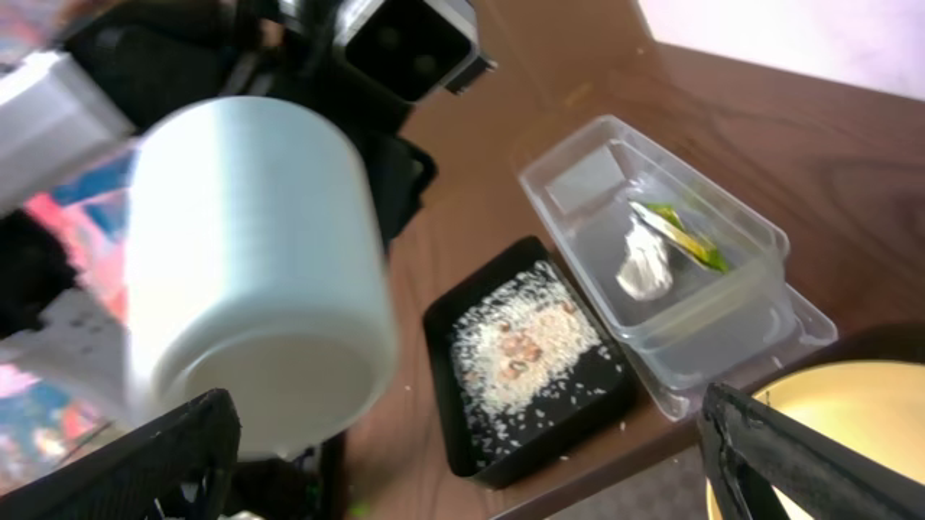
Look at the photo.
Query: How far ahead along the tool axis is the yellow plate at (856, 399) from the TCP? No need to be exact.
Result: about 16 cm
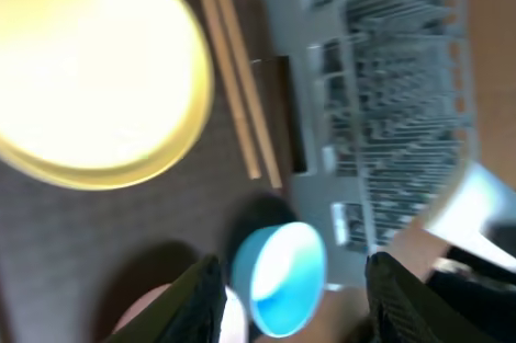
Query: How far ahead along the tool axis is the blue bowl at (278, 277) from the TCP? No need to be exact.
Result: about 25 cm
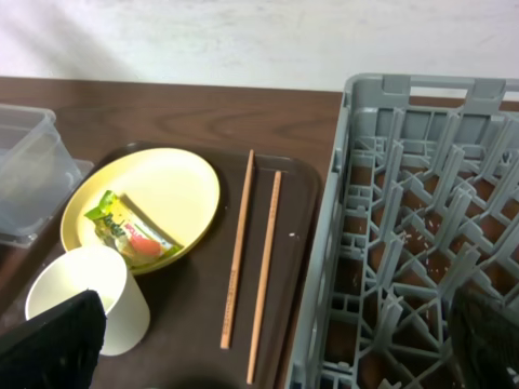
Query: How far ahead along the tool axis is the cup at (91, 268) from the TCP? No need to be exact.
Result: about 17 cm
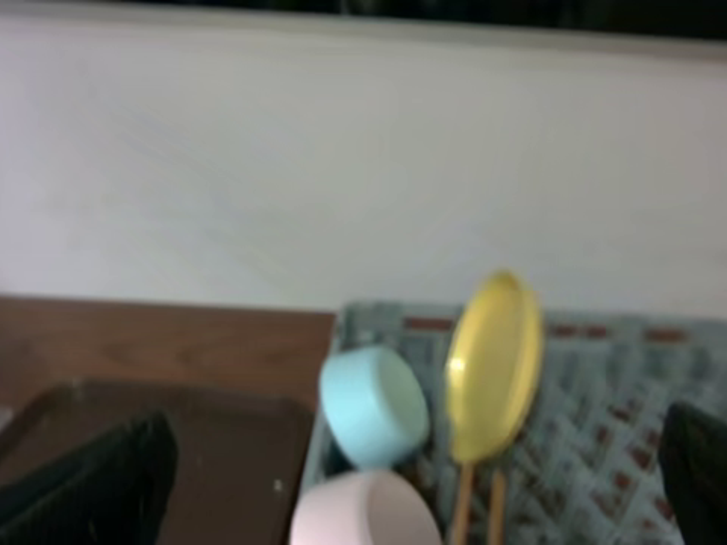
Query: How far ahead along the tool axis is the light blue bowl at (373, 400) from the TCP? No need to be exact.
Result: about 26 cm
